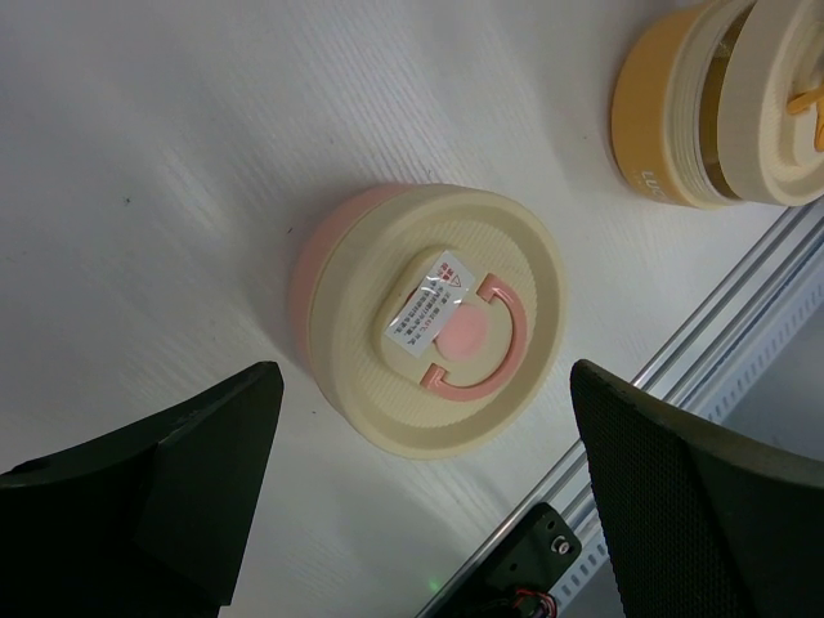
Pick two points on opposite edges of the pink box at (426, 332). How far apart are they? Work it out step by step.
Real span ≈ 11.2 cm
Opposite edges: (423, 457), (430, 186)
Span in pixels = √((430 − 423)² + (457 − 186)²) = 271 px
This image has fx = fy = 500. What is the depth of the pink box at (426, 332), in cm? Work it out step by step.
Depth = focal length × real span / span in pixels = 500 × 11.2 / 271 = 20.7 cm
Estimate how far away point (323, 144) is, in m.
0.223
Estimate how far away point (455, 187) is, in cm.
19.9
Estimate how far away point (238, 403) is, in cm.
11.7
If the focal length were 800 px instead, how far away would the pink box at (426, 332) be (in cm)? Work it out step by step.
Depth = focal length × real span / span in pixels = 800 × 11.2 / 271 = 33.1 cm
